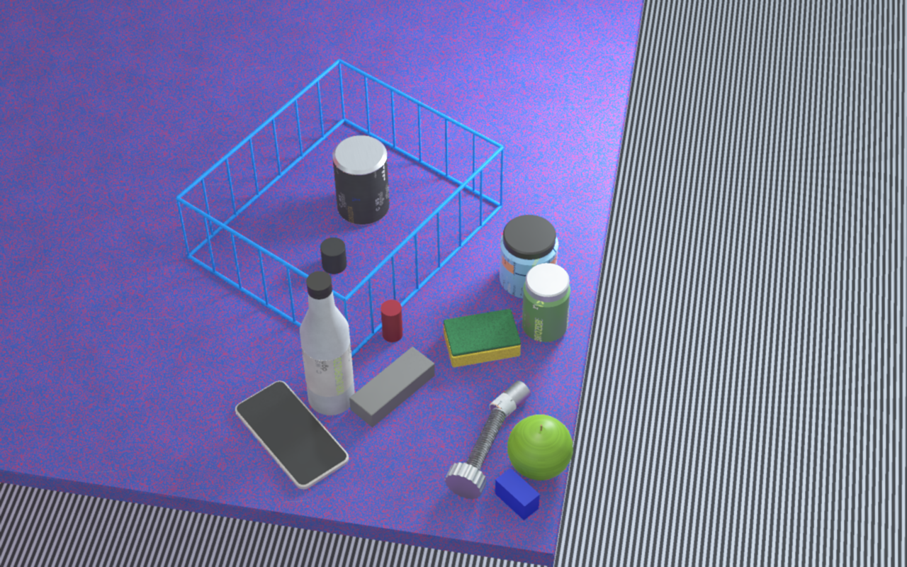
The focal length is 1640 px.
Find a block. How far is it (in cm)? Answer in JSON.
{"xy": [392, 386], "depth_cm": 208.7}
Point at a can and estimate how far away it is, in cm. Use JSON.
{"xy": [361, 180], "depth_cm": 222.6}
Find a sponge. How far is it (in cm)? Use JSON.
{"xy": [482, 337], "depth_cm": 213.3}
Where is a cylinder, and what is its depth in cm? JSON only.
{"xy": [333, 255], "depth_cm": 221.4}
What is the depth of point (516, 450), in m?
1.988
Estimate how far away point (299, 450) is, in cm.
204.9
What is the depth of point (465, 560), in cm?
282.8
